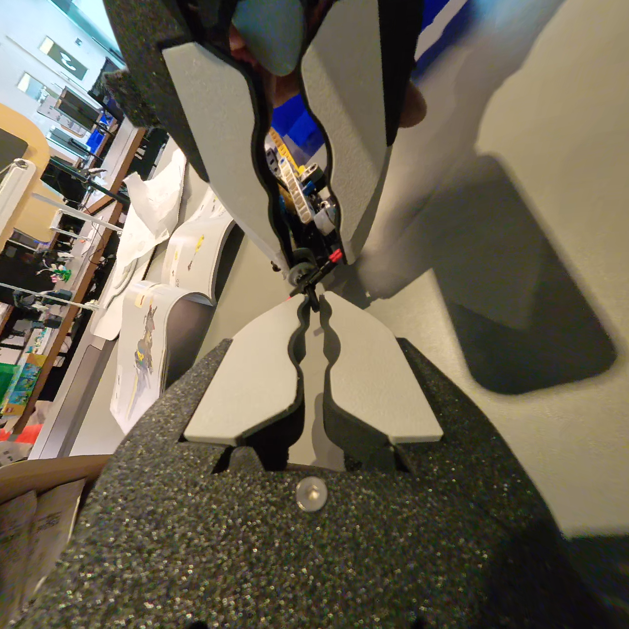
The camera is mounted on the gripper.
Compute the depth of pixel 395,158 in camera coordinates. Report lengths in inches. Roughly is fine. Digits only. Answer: 7
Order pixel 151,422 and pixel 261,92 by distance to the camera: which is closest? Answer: pixel 151,422
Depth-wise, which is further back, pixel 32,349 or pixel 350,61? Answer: pixel 32,349
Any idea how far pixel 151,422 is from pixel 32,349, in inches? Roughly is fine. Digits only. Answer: 82
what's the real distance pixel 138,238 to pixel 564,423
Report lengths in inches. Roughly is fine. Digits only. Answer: 21
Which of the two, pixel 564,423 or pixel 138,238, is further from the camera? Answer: pixel 138,238
